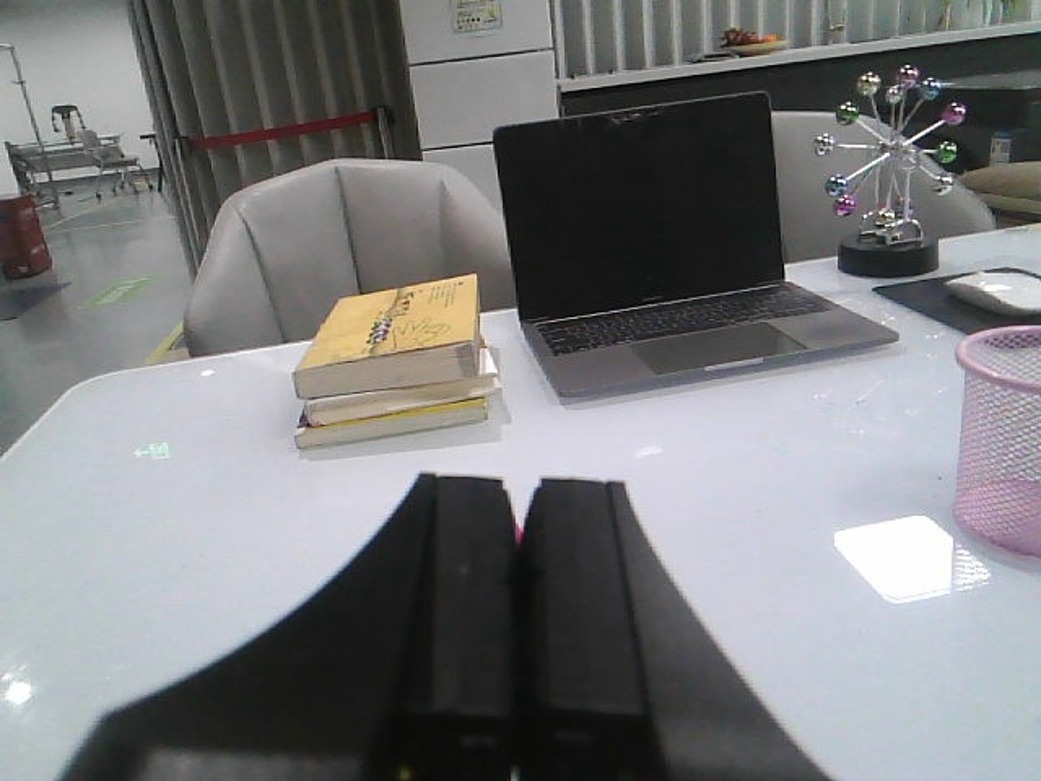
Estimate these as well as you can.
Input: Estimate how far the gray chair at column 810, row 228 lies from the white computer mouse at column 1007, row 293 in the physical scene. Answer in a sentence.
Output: The vector from the white computer mouse at column 1007, row 293 to the gray chair at column 810, row 228 has a length of 0.453 m.
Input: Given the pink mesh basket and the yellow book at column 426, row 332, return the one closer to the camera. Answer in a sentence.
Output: Of the pink mesh basket and the yellow book at column 426, row 332, the lower depth value goes to the pink mesh basket.
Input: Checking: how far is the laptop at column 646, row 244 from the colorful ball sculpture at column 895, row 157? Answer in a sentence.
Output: A string stretched from the laptop at column 646, row 244 to the colorful ball sculpture at column 895, row 157 would measure 0.288 m.
